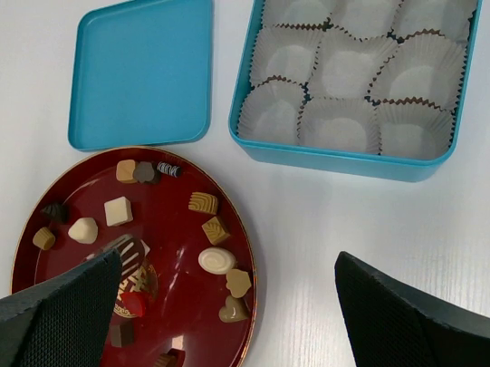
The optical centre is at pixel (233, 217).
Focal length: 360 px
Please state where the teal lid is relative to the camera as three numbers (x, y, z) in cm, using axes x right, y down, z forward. (-10.9, -16.9, 42.5)
